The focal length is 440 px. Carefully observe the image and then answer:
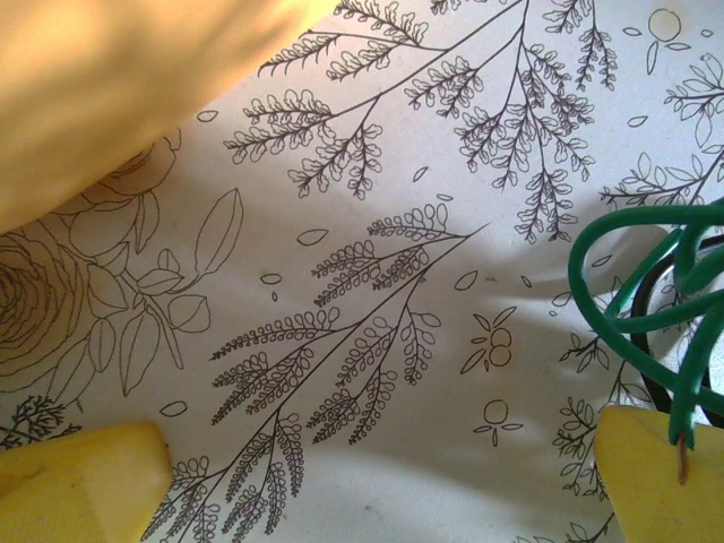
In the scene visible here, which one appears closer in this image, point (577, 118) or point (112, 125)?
point (112, 125)

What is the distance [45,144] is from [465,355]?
0.089m

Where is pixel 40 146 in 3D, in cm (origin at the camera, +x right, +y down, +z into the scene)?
(-5.1, -2.0, 6.8)

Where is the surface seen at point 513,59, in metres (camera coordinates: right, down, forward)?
(0.037, -0.053, 0.109)

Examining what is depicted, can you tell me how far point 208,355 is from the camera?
3.77 inches

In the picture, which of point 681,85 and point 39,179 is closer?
point 39,179

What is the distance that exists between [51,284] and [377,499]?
0.278 feet

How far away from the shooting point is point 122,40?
0.061 meters

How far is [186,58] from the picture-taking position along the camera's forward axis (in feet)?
0.249

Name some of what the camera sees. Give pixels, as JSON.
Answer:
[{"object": "green cable", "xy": [656, 319]}]

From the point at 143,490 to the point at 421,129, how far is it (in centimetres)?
10.0

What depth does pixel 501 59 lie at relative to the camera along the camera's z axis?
10.9 centimetres

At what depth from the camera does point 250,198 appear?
0.100 m

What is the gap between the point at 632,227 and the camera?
107 mm

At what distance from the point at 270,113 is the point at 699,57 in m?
0.111

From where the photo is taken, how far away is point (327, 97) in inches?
4.08

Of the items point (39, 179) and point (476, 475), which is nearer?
point (39, 179)

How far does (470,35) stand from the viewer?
0.108 m
